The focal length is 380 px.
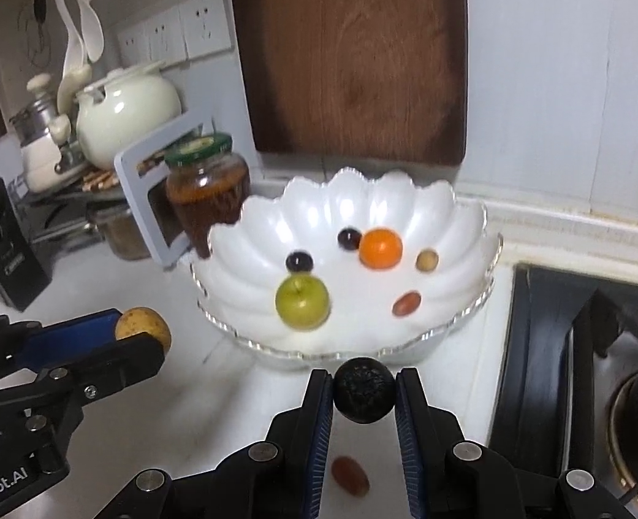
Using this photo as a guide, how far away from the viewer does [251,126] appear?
1.509ft

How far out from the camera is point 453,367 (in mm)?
282

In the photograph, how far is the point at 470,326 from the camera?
1.031ft

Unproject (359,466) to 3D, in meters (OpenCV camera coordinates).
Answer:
(0.024, 0.136, 0.221)

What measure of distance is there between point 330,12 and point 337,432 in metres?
0.39

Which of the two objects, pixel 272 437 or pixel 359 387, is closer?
pixel 272 437

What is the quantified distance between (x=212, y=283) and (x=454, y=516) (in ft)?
1.01

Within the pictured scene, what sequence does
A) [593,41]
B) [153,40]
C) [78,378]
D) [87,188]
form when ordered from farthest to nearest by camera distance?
[153,40], [87,188], [593,41], [78,378]

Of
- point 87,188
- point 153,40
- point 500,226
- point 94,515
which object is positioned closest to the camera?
point 94,515

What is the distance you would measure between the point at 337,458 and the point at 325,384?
15.3cm

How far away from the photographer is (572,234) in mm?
359

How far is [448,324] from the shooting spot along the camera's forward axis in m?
0.24

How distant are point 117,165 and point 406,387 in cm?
39.4

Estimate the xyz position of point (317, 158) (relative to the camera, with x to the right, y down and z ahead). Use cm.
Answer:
(-0.4, -13.2, 48.6)

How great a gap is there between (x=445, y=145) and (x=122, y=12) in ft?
1.84

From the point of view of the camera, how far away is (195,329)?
0.37 metres

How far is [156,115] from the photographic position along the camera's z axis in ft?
1.44

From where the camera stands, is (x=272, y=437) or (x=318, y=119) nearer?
(x=272, y=437)

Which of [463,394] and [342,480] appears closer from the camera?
[342,480]

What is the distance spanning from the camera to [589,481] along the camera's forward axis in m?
0.05

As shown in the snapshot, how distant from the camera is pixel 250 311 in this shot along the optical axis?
1.161 ft

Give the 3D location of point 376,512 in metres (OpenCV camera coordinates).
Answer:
(0.033, 0.161, 0.201)

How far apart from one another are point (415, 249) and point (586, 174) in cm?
21.3
